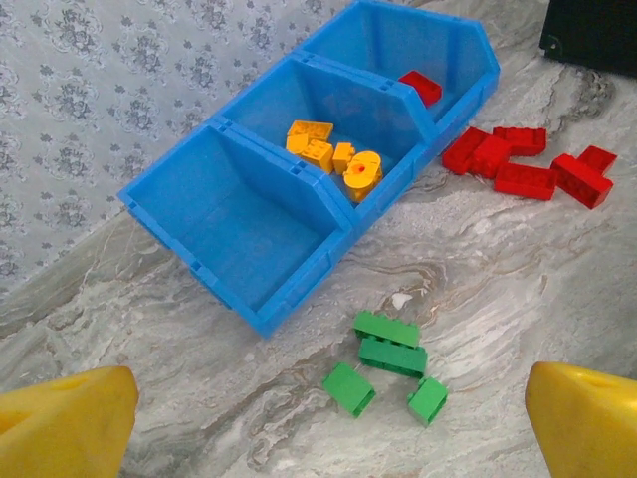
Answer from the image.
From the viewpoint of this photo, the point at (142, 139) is 60.0 centimeters away.
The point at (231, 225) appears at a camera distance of 54.5 centimeters.
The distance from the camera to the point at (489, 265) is 43.1 centimeters.
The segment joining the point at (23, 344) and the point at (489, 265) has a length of 60.4 centimeters.
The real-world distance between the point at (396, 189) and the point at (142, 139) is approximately 40.1 centimeters.
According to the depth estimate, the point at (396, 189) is 46.8 centimeters from the camera.
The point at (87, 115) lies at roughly 53.2 centimeters from the camera.
